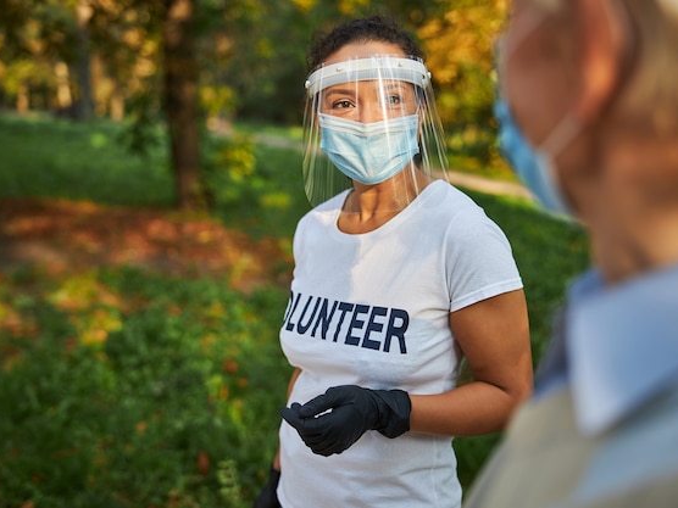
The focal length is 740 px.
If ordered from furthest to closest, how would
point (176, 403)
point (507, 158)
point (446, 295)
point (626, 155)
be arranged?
point (176, 403) > point (446, 295) > point (507, 158) > point (626, 155)

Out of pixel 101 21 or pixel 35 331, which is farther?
pixel 101 21

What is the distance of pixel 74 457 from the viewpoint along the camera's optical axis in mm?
4055

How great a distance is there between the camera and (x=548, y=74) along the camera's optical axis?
0.80 metres

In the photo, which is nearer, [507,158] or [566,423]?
[566,423]

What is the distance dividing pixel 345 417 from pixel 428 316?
302mm

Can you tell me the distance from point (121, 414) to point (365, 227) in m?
3.18

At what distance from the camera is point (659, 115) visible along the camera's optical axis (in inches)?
27.2

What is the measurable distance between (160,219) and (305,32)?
3051 mm

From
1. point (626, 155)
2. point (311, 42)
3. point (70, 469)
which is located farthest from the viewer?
point (70, 469)

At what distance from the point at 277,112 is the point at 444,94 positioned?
3320 cm

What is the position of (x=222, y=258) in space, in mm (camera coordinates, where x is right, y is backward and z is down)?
(-1232, -7873, 52)

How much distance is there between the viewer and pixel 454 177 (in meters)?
2.29

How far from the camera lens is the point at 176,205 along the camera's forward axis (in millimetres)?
9896

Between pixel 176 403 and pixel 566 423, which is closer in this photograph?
pixel 566 423

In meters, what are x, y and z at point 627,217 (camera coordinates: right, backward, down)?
(0.29, -0.74, -0.04)

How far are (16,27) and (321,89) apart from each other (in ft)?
23.8

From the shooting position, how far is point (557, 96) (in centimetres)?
79

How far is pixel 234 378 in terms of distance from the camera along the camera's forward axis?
5.21m

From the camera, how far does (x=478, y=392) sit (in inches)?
67.4

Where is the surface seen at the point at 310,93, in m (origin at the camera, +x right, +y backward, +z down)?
(-0.08, -2.03, -0.44)

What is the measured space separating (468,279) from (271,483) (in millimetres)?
990

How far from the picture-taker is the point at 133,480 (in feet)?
13.1
